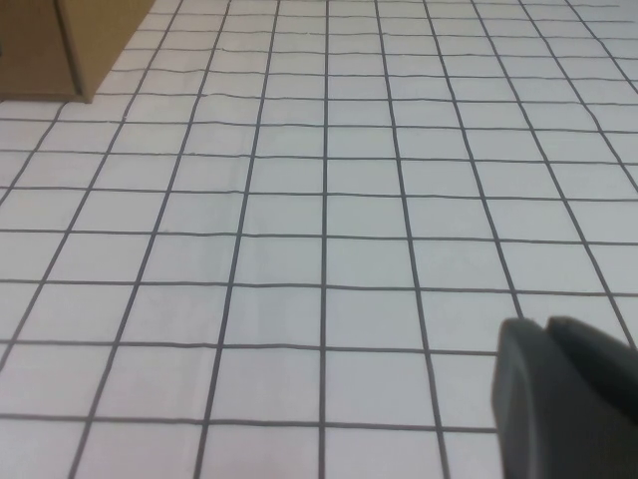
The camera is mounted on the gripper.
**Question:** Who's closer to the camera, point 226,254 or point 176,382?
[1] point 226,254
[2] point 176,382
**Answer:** 2

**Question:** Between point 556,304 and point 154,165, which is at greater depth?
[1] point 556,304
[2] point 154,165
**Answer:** 2

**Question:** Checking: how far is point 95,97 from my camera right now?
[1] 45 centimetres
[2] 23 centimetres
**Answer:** 1

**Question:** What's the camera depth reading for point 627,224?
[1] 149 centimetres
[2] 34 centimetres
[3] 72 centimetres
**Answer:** 2

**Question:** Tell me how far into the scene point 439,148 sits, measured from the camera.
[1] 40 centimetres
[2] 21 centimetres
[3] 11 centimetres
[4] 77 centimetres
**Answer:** 1

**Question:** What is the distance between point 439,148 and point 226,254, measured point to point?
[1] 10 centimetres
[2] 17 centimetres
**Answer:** 2

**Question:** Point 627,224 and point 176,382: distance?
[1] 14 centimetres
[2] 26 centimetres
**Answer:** 2

